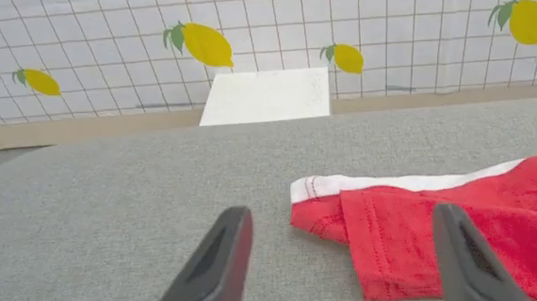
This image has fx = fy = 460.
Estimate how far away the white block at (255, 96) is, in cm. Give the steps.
True size ≈ 21.9 cm
Edge pixels: (208, 100), (329, 92)
Size in the image = √((329 − 208)² + (100 − 92)²) = 121 px
Distance from the camera = focal length × true size / size in the image = 460 × 21.9 / 121 = 83.3 cm
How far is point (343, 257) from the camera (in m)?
0.270
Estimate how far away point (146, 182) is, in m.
0.344
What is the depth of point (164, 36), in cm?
83.0
